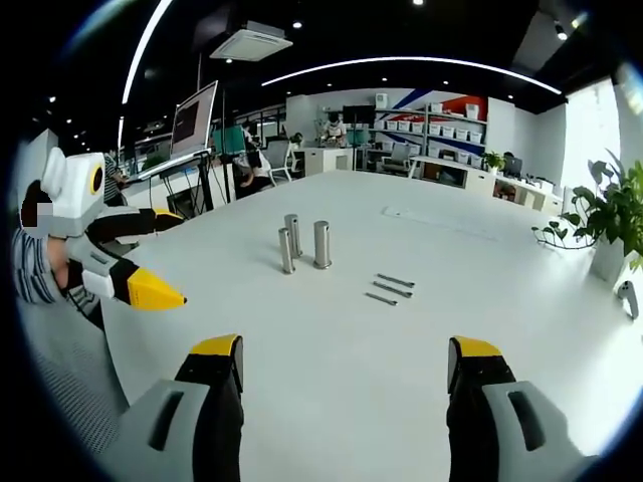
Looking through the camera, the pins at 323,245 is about 28 centimetres away.
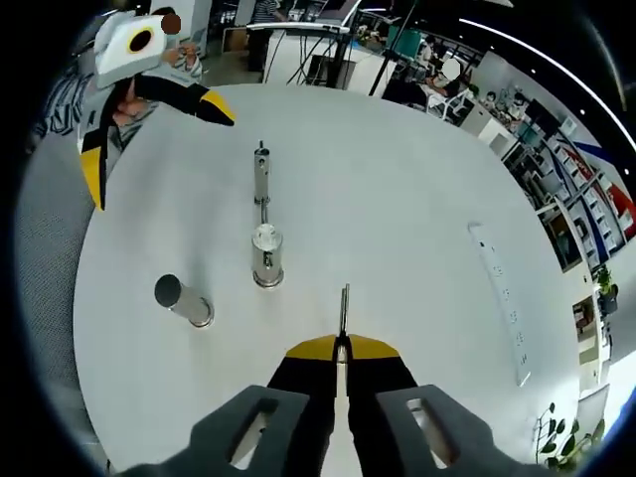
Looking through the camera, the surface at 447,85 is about 149 centimetres away.
